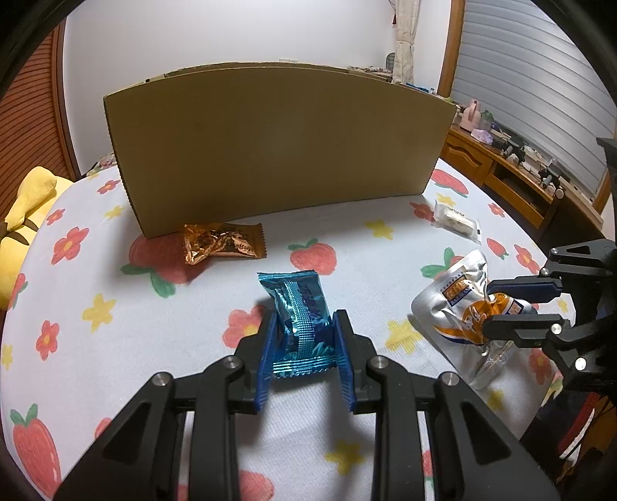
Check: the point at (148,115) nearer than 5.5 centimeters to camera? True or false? False.
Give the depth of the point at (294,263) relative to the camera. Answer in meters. Roughly 0.17 meters.
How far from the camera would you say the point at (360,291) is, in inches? Roughly 6 inches from the viewpoint.
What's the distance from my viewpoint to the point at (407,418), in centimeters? It's 5 centimeters away.
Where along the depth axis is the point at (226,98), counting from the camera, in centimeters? It's about 11 centimeters away.
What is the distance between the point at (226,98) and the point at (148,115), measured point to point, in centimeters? roughly 5 centimeters
